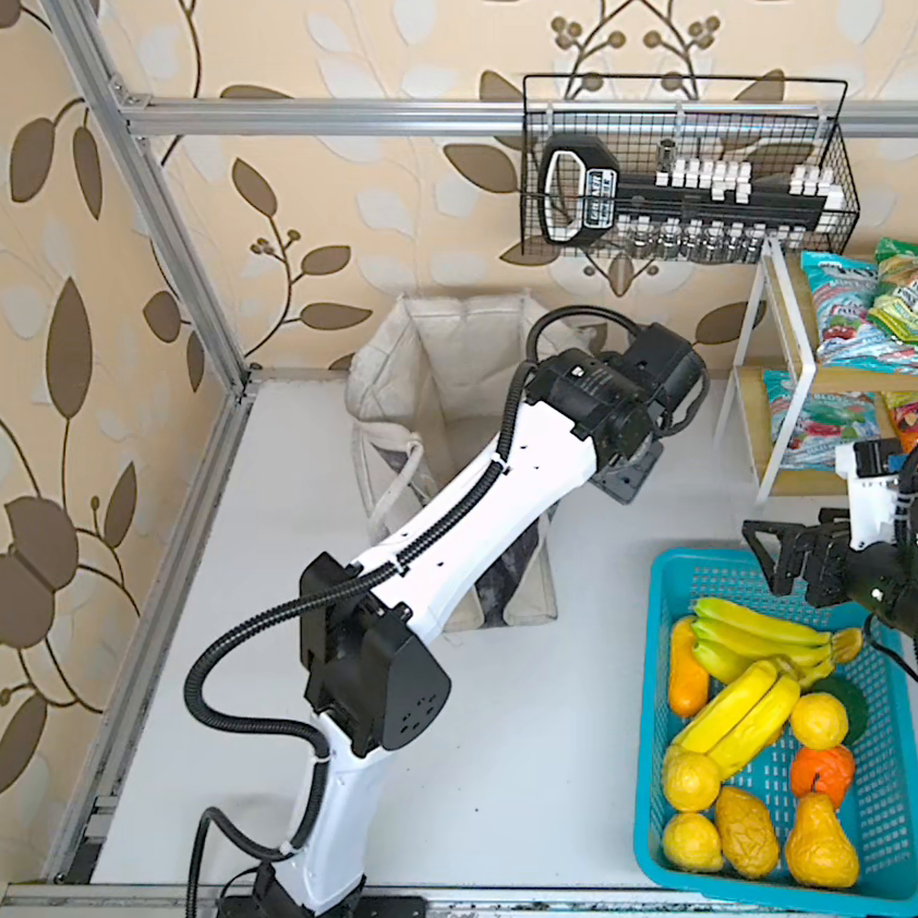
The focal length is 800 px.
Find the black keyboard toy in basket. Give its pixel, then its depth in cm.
(693, 203), 84.5 cm
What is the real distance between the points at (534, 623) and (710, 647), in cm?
21.9
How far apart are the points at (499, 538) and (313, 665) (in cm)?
15.7
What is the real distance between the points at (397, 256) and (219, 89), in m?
0.281
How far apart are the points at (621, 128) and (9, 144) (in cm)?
63.1
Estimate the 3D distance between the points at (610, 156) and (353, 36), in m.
0.323
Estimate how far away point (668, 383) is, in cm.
65.0
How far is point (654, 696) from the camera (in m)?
0.860
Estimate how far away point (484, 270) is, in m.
1.116
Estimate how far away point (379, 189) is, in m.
1.023
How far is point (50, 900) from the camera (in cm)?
78.5
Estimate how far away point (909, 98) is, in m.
0.930
